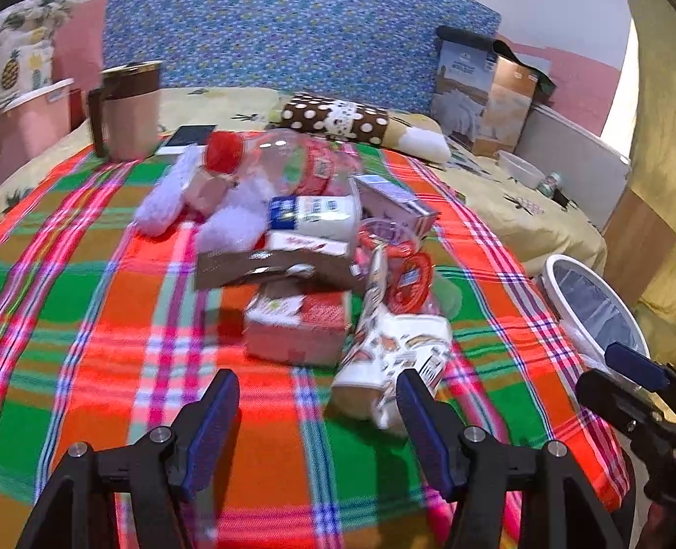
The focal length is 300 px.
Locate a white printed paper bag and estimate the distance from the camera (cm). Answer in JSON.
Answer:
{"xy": [393, 353], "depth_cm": 14.9}

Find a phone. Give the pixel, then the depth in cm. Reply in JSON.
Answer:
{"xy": [187, 139], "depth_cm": 35.6}

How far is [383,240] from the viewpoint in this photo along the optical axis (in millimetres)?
202

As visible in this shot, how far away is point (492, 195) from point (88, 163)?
897 mm

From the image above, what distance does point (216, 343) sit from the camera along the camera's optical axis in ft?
0.511

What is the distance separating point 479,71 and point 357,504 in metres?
1.416

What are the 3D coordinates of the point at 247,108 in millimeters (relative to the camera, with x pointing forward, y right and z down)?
(910, -300, -578)

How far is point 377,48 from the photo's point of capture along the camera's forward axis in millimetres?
1138

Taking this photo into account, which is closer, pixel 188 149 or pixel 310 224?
pixel 310 224

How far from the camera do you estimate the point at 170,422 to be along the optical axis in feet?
0.372

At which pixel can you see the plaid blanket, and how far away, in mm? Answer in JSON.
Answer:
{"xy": [76, 295], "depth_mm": 148}

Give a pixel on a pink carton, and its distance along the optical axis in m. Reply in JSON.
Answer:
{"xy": [298, 328], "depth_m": 0.139}

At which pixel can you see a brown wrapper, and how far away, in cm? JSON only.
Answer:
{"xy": [268, 267], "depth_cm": 14.3}

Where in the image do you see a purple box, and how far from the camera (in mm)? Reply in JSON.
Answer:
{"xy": [396, 202], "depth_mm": 217}

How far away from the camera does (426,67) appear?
4.040 ft

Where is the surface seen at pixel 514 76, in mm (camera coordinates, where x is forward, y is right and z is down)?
(916, 744, -840)

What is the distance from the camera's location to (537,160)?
113.7cm

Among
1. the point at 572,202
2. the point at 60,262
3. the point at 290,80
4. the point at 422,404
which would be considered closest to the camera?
the point at 422,404

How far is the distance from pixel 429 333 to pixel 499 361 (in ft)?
0.237

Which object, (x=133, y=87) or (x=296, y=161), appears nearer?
(x=296, y=161)

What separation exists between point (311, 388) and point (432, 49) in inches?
64.62

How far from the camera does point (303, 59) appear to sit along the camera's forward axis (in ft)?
3.675

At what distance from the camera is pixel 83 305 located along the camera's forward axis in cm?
14.5
